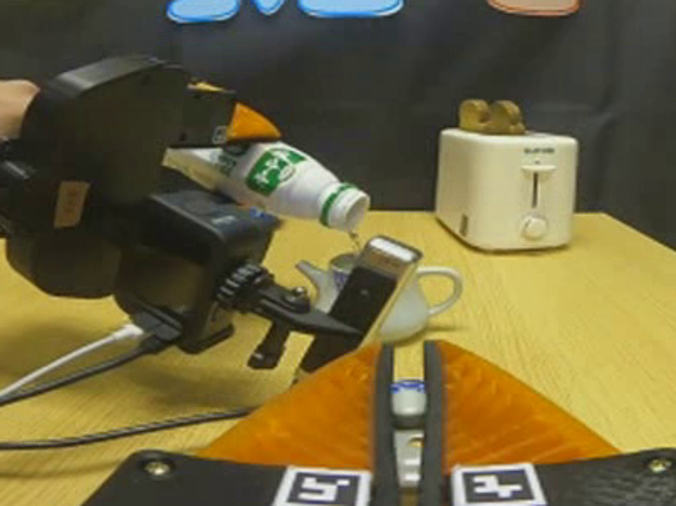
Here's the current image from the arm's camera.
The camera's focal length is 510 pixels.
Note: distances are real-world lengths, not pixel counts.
Q: Could you work out the distance between pixel (287, 64) and pixel (540, 49)? Reply in plain English.
A: The estimated distance from pixel (540, 49) to pixel (287, 64) is 15.5 in.
Q: Estimate depth: pixel (616, 242). Reply in plain English.
A: Pixel (616, 242) is at a depth of 23.7 in.
Q: Could you figure out which of pixel (540, 49) and pixel (401, 310) is farther away? Reply in plain English.
A: Between pixel (401, 310) and pixel (540, 49), the one that lies farther from the camera is pixel (540, 49).
Q: How much extra depth does pixel (287, 64) have over pixel (592, 443)? Reply in plain English.
A: In this image, pixel (287, 64) is behind pixel (592, 443) by roughly 24.6 in.
Q: What's the length of the vector from pixel (426, 238) to pixel (401, 310)? Reply in plain English.
A: The vector from pixel (426, 238) to pixel (401, 310) has a length of 11.2 in.
Q: Give the depth of pixel (426, 238) relative to the camera. Reply in plain English.
A: Pixel (426, 238) appears at a camera distance of 25.4 in.
